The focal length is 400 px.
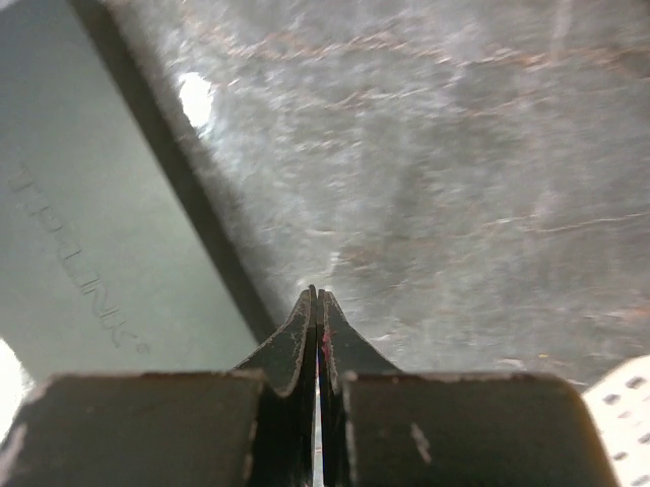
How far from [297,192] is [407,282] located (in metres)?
0.061

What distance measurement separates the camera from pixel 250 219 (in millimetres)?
167

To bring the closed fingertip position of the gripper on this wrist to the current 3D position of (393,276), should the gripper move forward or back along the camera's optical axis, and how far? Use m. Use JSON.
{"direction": "forward", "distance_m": 0.023}

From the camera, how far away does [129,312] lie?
156mm

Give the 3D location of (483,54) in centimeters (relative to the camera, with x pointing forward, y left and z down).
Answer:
(14.2, -5.8, -6.9)

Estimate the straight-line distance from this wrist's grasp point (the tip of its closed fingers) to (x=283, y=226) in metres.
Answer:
0.036

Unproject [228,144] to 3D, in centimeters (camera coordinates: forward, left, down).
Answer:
(15.7, 3.8, -4.0)

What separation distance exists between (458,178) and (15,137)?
0.161 metres

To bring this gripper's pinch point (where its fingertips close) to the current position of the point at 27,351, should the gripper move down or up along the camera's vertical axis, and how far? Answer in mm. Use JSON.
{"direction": "down", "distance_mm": 24}

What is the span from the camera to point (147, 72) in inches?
5.91

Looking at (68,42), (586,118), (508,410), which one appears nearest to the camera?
(508,410)

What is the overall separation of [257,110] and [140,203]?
56 mm

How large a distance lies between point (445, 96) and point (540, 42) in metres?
0.037

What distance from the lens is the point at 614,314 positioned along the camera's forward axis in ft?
0.563

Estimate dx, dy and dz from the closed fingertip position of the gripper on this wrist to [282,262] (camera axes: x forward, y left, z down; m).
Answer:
(0.023, 0.016, -0.013)

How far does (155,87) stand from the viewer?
15.2cm

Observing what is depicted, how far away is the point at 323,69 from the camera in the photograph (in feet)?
0.482

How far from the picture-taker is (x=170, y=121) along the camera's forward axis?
0.509 ft

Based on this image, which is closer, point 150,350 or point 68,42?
point 68,42

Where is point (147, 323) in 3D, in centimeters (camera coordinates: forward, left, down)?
(15.8, 7.0, 3.2)

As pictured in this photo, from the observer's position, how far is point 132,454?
3.0 cm

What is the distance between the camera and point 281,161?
0.158 meters

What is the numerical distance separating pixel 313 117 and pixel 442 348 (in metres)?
0.117

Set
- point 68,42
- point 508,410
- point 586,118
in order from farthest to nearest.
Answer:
point 586,118, point 68,42, point 508,410

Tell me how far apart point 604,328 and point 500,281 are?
0.053 metres

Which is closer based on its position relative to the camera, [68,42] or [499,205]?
[68,42]
